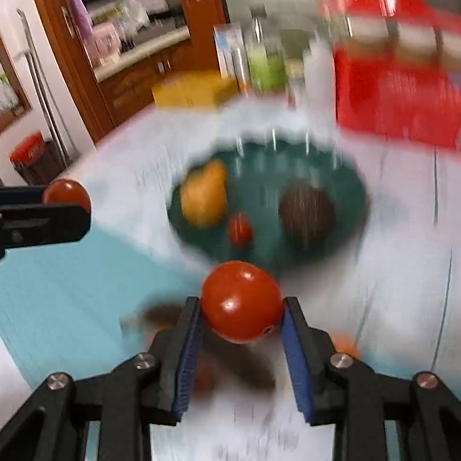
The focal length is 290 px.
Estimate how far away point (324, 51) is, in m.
0.43
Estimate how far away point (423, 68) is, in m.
0.28
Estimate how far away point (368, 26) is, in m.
0.29
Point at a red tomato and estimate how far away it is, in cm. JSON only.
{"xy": [241, 300], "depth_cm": 10.5}
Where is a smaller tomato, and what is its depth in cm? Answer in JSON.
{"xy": [241, 230], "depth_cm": 30.4}
